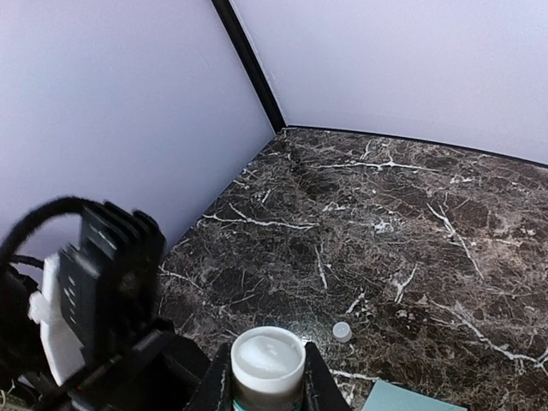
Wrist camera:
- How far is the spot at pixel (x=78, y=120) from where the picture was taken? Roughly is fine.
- 18 inches
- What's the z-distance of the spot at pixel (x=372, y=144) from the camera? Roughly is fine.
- 25 inches
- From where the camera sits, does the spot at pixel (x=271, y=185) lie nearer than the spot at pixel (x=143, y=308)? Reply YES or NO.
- NO
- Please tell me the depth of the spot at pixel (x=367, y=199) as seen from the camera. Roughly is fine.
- 21 inches
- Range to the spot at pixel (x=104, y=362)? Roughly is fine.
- 5 inches
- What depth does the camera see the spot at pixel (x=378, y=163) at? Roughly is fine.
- 23 inches
